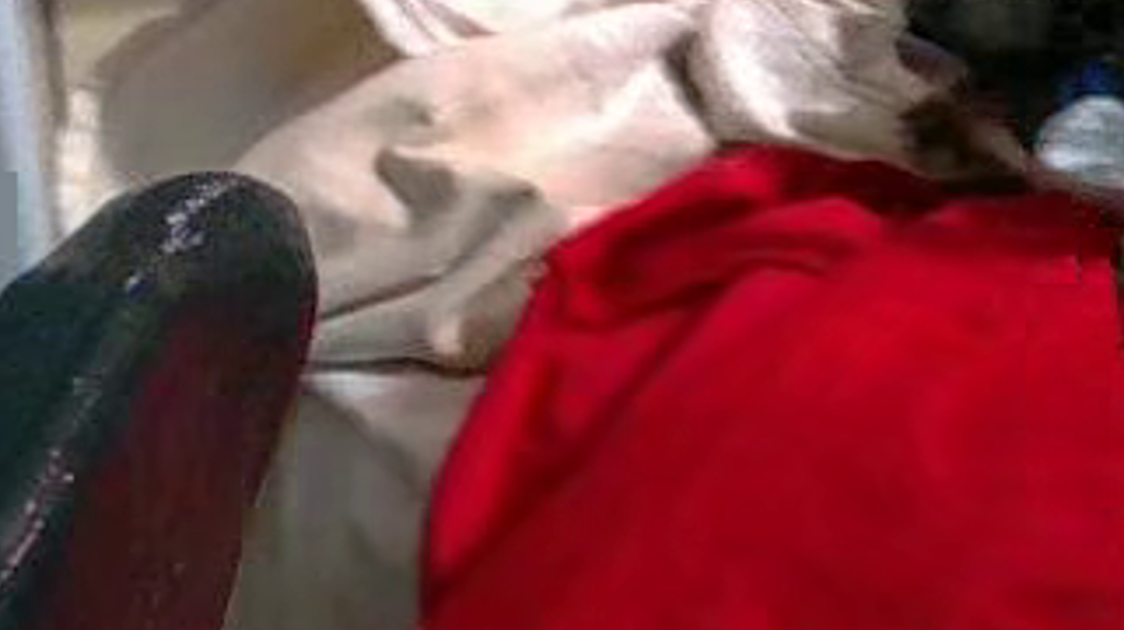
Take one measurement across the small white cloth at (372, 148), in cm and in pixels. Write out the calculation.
Actual span ≈ 23.4 cm
Opposite edges: (65, 175), (913, 102)
Span in the image = √((913 − 65)² + (175 − 102)²) = 851 px
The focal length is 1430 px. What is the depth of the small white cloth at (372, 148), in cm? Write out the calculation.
Depth = focal length × actual span ÷ span in the image = 1430 × 23.4 ÷ 851 = 39.3 cm
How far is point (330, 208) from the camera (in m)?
0.348
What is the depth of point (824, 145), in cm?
38.3
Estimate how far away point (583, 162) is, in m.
0.361
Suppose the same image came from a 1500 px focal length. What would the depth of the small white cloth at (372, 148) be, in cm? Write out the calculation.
Depth = focal length × actual span ÷ span in the image = 1500 × 23.4 ÷ 851 = 41.2 cm
